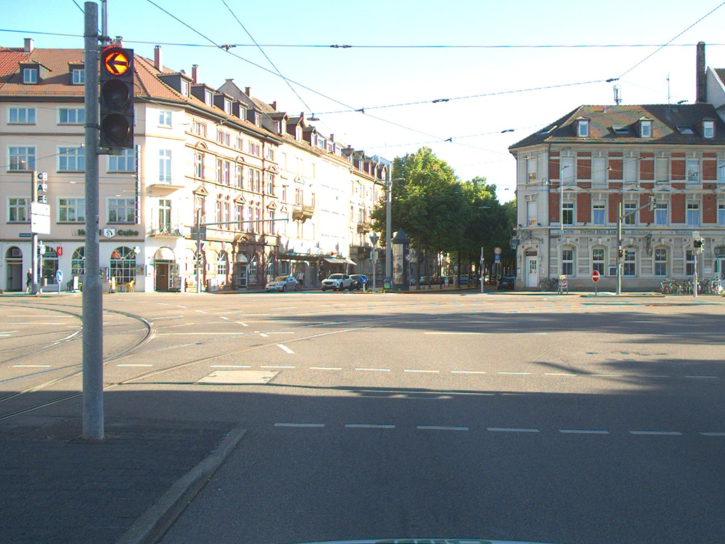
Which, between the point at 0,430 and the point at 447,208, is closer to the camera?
the point at 0,430

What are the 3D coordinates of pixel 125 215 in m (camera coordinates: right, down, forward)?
(-18.47, -4.20, 58.04)

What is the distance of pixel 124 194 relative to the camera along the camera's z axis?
57971 millimetres

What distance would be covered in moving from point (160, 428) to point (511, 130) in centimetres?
1771

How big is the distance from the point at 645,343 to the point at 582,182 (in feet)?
147

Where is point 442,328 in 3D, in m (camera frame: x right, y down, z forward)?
(1.96, 1.31, 17.78)

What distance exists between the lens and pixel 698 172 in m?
57.2

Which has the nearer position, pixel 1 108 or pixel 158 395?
pixel 158 395

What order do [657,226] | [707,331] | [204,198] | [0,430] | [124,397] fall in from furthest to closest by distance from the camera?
[204,198] > [657,226] > [707,331] > [124,397] > [0,430]

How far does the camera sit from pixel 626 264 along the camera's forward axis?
191 feet

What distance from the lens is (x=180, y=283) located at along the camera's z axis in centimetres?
5877

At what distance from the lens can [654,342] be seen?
14.9m

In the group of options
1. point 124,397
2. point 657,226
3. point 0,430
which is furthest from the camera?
point 657,226

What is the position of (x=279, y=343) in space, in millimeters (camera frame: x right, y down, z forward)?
(-1594, 1304, 14148)

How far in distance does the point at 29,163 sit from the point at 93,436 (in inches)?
2288

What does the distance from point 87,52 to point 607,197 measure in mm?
55443

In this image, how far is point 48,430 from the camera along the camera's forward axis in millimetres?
6619

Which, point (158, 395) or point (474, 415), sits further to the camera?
point (158, 395)

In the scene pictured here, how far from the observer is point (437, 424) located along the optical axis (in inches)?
284

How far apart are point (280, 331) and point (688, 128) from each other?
5184 cm

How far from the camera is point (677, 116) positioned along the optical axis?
6000 cm

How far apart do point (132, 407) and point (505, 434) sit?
3.79 m

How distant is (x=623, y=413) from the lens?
7.76 m
